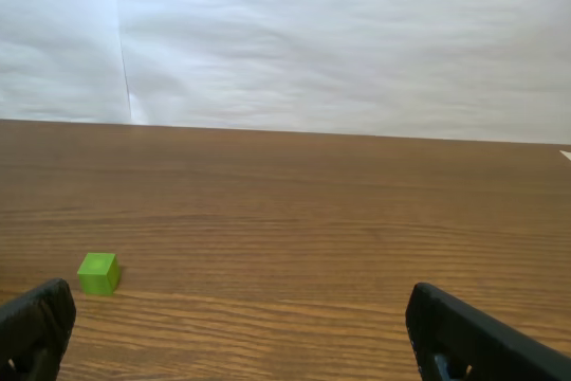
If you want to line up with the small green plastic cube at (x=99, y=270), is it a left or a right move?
Left
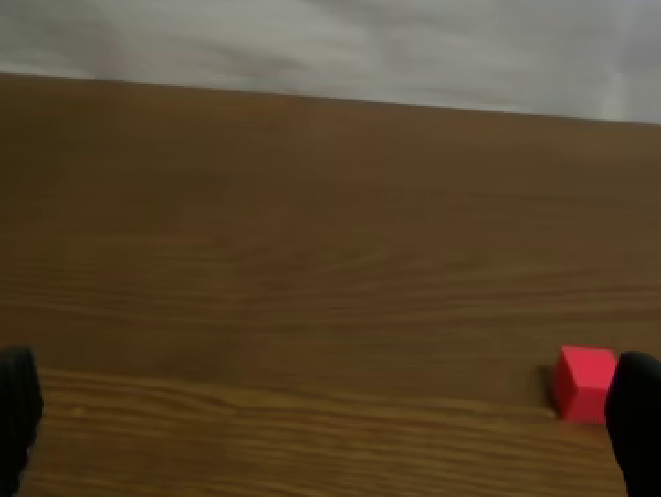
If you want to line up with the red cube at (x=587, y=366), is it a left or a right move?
Right
